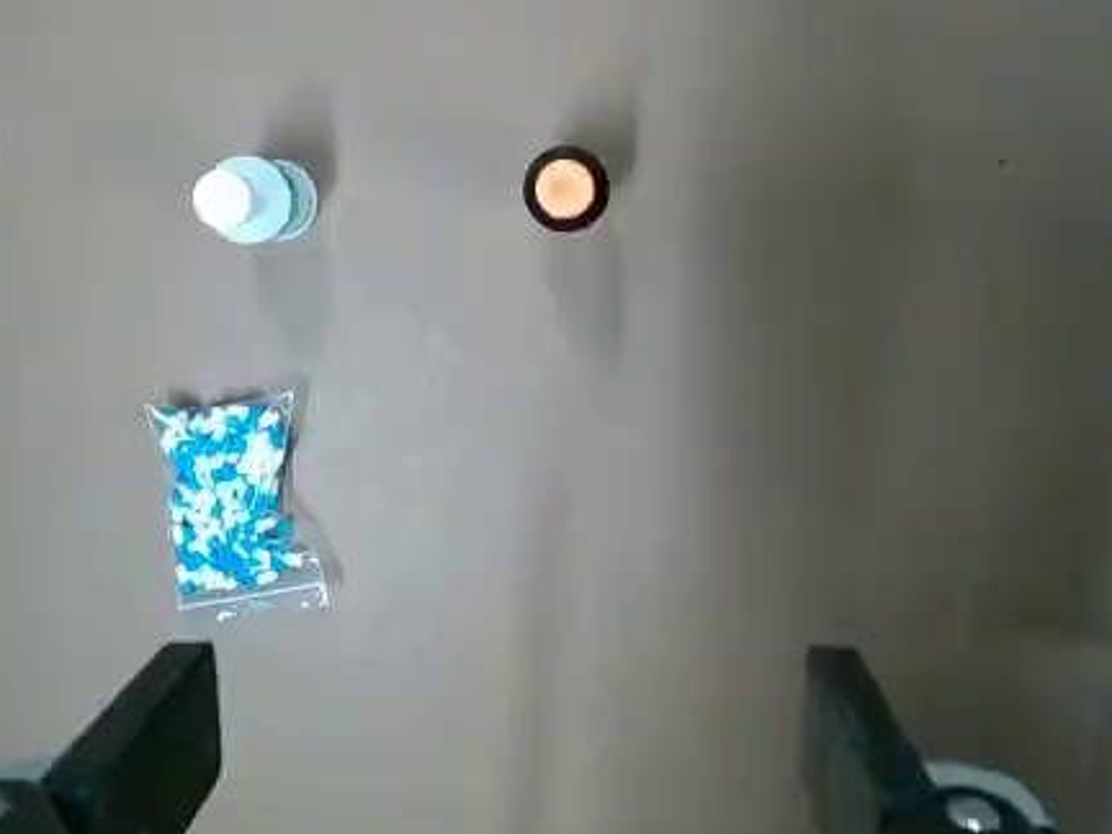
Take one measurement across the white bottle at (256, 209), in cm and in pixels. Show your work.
Real size ≈ 4.4 cm
Opposite edges: (256, 158), (256, 243)
Size in the image = 243 − 158 = 85 px
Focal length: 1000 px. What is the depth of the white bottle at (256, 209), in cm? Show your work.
Depth = focal length × real size / size in the image = 1000 × 4.4 / 85 = 51.8 cm
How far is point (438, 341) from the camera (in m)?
0.60
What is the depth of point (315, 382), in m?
0.61
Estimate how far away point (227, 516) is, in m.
0.61
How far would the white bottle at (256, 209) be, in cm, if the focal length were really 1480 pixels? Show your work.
Depth = focal length × real size / size in the image = 1480 × 4.4 / 85 = 76.6 cm
